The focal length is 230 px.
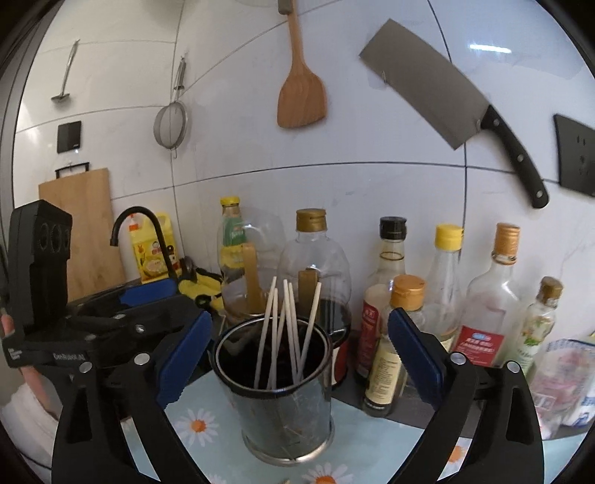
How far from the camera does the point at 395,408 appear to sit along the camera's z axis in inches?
9.36

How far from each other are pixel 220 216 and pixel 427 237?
0.451 meters

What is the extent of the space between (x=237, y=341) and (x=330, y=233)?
21.3 cm

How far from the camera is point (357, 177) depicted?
0.975ft

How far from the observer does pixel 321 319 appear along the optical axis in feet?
0.883

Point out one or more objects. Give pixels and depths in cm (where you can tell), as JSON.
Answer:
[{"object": "black tap", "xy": [159, 234], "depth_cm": 54.1}, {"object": "cleaver", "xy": [446, 100], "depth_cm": 18.2}, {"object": "cutting board", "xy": [81, 222]}, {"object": "dark metal utensil holder", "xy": [282, 402], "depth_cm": 13.9}, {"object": "wooden spatula", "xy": [301, 92], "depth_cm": 29.7}, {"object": "strainer", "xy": [171, 123], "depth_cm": 51.7}]

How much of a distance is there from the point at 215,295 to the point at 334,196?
1.281 ft

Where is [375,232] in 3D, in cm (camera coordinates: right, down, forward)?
(10.7, -2.1, 30.3)

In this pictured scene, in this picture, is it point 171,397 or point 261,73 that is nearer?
point 171,397

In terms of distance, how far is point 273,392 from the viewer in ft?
0.451

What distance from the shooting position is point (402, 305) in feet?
0.628

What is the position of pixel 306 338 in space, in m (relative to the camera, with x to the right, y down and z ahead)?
(0.009, 0.087, 0.208)

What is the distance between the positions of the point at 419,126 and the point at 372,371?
301mm

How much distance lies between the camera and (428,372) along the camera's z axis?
6.5 cm

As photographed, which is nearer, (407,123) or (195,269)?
(407,123)

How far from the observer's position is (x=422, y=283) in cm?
19.1

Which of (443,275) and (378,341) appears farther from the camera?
(378,341)

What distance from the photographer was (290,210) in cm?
38.8
